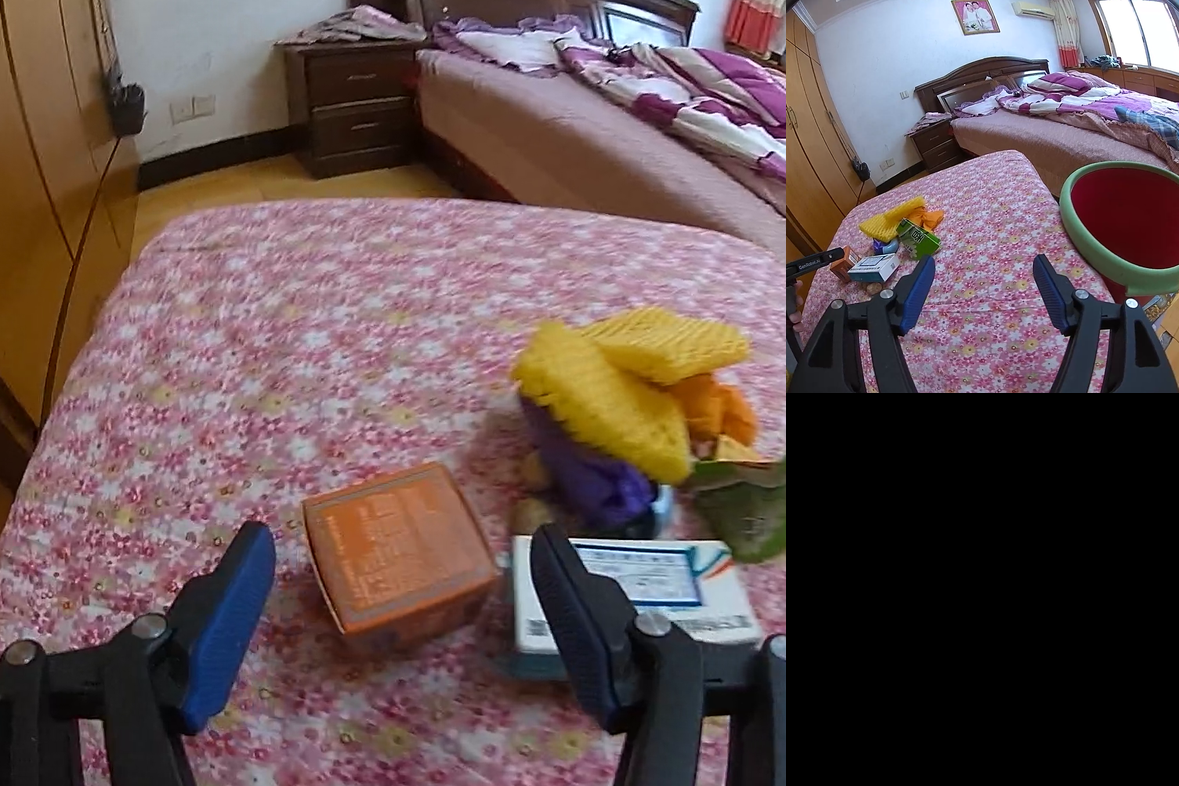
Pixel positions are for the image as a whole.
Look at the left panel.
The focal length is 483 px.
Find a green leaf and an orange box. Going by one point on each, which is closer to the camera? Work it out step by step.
Green leaf: pixel (767, 508), depth ≈ 15.4 cm
Orange box: pixel (401, 554), depth ≈ 13.1 cm
Comparison: 13.1 < 15.4
Closer to the camera: orange box
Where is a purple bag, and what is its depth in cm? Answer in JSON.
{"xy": [593, 479], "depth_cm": 16.9}
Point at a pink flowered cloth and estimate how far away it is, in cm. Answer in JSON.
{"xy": [335, 327], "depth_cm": 25.5}
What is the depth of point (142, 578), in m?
0.16
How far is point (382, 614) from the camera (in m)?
0.12
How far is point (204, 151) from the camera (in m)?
1.61
